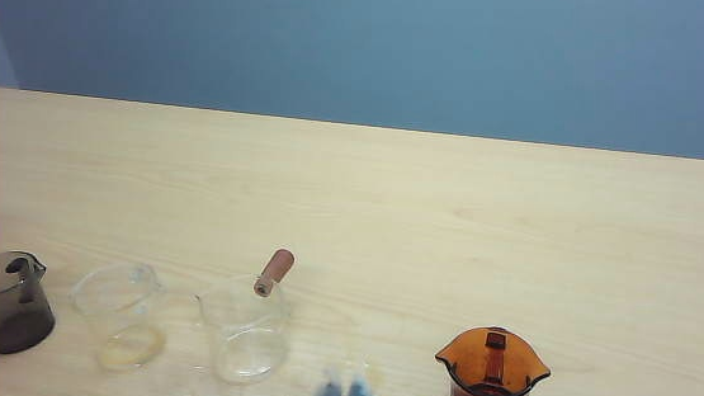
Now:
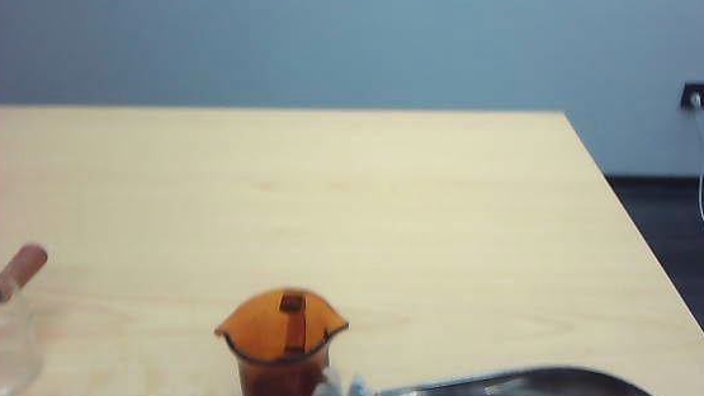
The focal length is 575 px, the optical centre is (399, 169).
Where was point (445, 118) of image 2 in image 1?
[635, 160]
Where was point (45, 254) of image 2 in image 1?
[292, 257]
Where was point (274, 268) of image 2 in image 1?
[469, 295]
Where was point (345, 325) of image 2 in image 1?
[548, 373]
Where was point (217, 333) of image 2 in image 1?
[438, 358]
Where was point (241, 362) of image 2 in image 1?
[455, 386]
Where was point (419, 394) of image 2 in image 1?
out of view
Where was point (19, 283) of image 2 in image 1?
[275, 281]
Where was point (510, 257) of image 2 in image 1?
[700, 321]
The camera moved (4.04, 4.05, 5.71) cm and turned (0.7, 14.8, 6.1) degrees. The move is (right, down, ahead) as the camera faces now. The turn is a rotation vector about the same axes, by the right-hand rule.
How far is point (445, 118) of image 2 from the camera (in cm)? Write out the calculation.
Match in image 1: (635, 160)
Lens distortion: small
With the camera's turn undone = (635, 160) rotated by (-0.7, -14.8, -6.1) degrees = (473, 152)
Shift in y = 152 − 118 = 34 px
Pixels from centre = 152 − 169 = -17 px
Depth = (focal length × move down − pixels from centre × move ahead) / shift = (575 × 4.05 − (-17) × 5.71) / 34 = (2328.75 − (-97.07)) / 34 = 2425.82 / 34 = 71.3 cm
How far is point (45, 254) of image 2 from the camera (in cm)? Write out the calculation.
Match in image 1: (292, 257)
Lens distortion: small
With the camera's turn undone = (292, 257) rotated by (-0.7, -14.8, -6.1) degrees = (138, 292)
Shift in x = 138 − 45 = 93 px
Pixels from centre = 138 − 399 = -261 px
Depth = (focal length × move right − pixels from centre × move ahead) / shift = (575 × 4.04 − (-261) × 5.71) / 93 = (2323 − (-1490.31)) / 93 = 3813.31 / 93 = 41.0 cm
